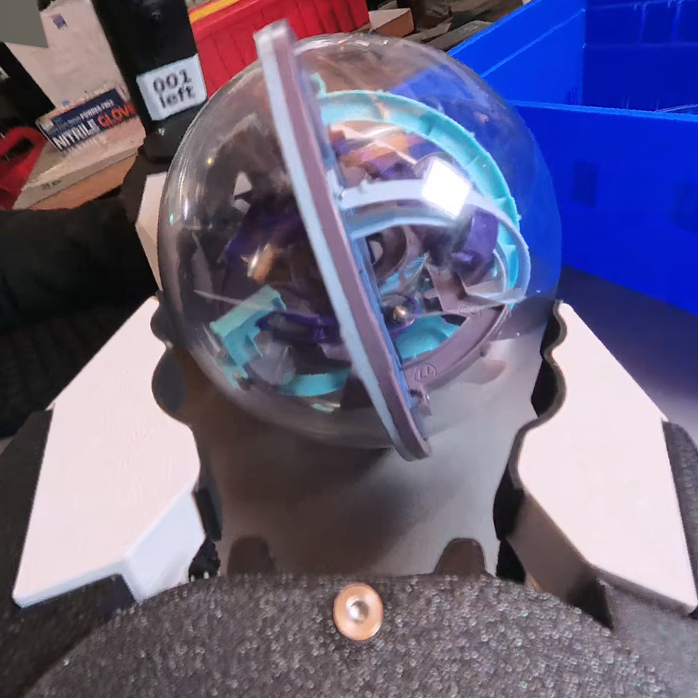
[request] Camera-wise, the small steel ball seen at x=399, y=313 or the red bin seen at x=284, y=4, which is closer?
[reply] The nearer one is the small steel ball.
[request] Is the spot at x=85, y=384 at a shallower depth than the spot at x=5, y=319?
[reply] yes
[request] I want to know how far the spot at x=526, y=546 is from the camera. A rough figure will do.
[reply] About 7 centimetres from the camera.
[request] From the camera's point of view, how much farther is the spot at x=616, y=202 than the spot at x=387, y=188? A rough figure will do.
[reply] Around 8 centimetres deeper.
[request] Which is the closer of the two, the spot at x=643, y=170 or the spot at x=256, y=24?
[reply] The spot at x=643, y=170 is in front.
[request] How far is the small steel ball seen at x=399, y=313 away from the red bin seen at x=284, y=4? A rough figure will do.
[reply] Somewhere around 81 centimetres.
